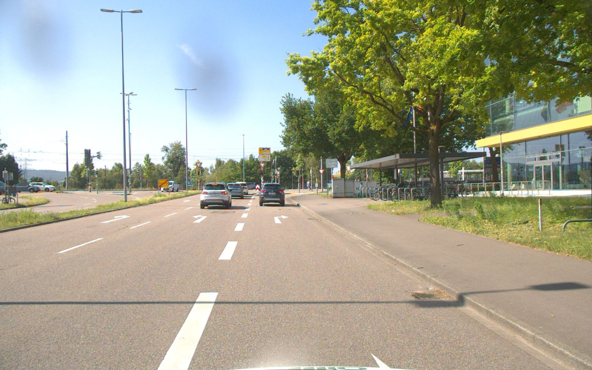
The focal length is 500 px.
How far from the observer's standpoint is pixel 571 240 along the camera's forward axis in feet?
34.1

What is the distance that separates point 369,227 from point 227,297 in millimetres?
10063

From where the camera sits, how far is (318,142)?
43775 millimetres

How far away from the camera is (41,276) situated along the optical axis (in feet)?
26.8

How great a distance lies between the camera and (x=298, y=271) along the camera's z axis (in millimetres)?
8937

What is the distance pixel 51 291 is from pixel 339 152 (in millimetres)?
38745

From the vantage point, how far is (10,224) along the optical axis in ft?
54.6

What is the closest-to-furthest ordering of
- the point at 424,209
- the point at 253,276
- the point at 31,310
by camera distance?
the point at 31,310
the point at 253,276
the point at 424,209

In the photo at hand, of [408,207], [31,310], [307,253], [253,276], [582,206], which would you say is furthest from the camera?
[408,207]

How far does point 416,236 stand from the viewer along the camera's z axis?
1323 centimetres

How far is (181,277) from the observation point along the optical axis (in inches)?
322

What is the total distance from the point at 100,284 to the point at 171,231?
27.9 feet

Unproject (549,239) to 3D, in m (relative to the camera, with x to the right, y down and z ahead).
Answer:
(5.34, 1.18, 10.71)

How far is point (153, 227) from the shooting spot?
17.4 m

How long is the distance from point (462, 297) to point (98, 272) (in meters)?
6.04

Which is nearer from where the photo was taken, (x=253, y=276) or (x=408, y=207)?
(x=253, y=276)

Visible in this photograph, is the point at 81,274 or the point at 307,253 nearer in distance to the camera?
the point at 81,274

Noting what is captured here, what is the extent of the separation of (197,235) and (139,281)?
7.03 metres

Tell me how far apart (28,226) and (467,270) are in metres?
15.0

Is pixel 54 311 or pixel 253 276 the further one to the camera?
pixel 253 276

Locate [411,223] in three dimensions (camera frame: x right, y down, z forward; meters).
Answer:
(3.82, 1.36, 17.25)

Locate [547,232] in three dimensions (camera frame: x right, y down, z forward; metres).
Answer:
(5.88, 1.15, 11.87)

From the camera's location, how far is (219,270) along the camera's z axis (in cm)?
894
